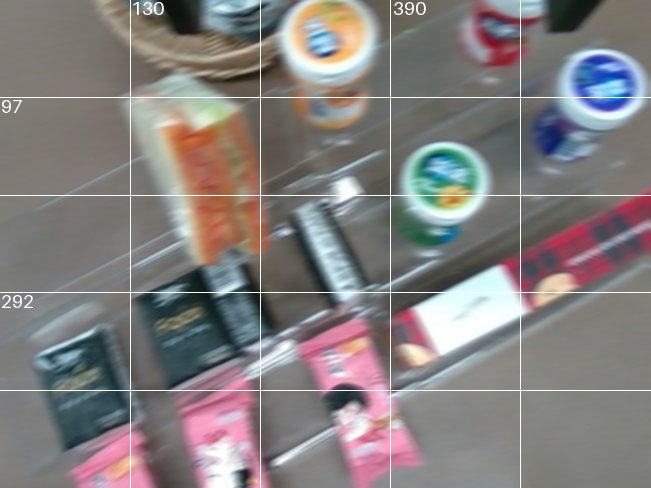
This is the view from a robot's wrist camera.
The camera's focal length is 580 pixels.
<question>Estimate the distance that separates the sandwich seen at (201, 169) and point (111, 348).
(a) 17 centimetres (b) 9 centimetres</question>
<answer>a</answer>
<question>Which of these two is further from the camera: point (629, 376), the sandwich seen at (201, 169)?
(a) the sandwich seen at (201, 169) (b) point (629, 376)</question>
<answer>b</answer>
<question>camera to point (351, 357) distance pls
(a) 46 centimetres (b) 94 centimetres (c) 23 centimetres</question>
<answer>a</answer>
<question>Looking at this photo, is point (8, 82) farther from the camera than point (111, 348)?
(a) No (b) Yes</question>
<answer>b</answer>
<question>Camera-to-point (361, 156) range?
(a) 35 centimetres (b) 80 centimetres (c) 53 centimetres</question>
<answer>c</answer>
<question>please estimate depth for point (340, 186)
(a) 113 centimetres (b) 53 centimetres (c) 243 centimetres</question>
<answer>b</answer>
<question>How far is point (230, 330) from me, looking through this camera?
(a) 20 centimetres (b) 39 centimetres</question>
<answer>b</answer>
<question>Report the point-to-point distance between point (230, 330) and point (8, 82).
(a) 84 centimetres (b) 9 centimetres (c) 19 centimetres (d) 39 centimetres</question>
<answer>d</answer>
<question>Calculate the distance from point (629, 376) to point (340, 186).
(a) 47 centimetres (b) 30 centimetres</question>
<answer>b</answer>
